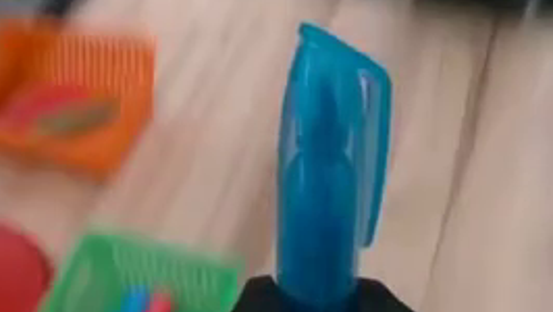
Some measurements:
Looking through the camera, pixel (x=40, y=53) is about 59.1 cm away.
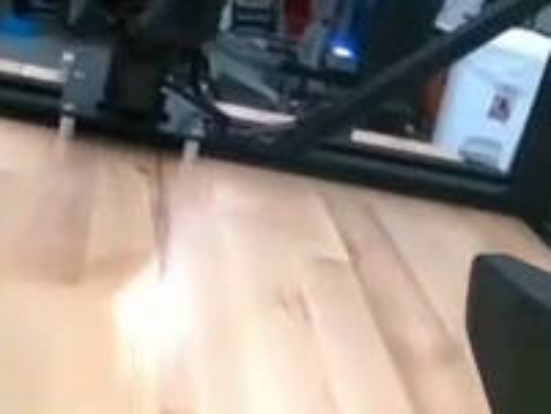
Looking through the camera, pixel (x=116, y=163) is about 71.1 cm away.
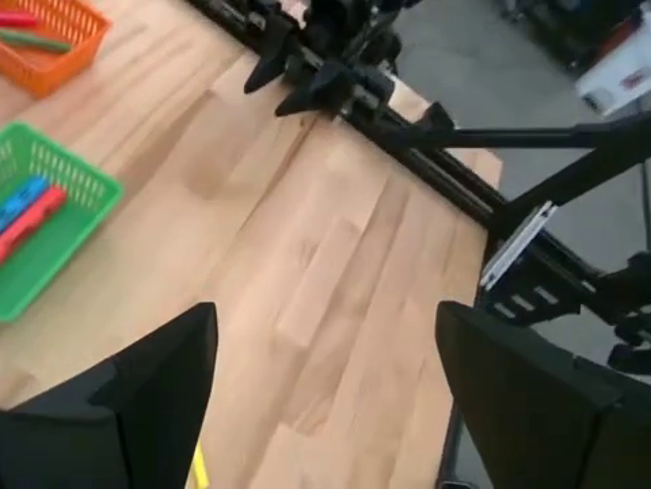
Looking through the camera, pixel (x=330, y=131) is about 66.3 cm away.
